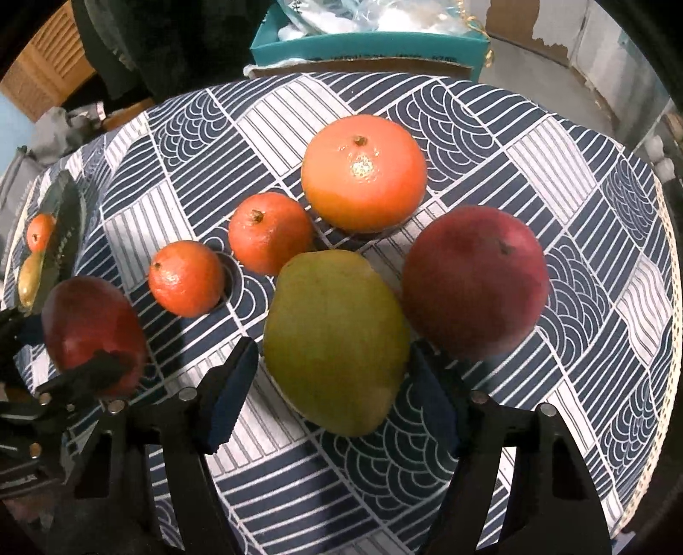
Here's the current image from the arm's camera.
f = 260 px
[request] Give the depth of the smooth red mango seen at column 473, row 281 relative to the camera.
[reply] roughly 3.4 in
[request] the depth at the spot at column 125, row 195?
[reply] roughly 6.9 in
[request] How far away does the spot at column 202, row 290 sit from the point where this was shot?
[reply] roughly 5.1 in
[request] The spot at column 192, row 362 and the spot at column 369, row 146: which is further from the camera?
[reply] the spot at column 192, row 362
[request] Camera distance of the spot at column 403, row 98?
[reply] roughly 6.1 in
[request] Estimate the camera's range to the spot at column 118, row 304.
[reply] roughly 4.2 in
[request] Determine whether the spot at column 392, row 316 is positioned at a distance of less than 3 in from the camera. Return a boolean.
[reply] false
